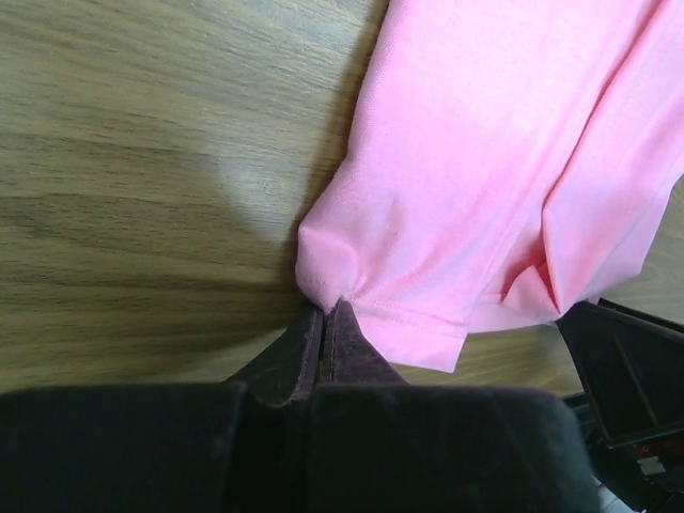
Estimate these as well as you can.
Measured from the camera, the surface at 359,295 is 153 millimeters away.
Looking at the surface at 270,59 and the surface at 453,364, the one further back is the surface at 453,364.
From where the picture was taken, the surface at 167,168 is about 103 millimeters away.
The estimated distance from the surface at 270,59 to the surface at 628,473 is 436 millimeters.
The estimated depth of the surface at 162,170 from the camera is 103 millimeters.
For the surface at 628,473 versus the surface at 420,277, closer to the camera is the surface at 420,277.
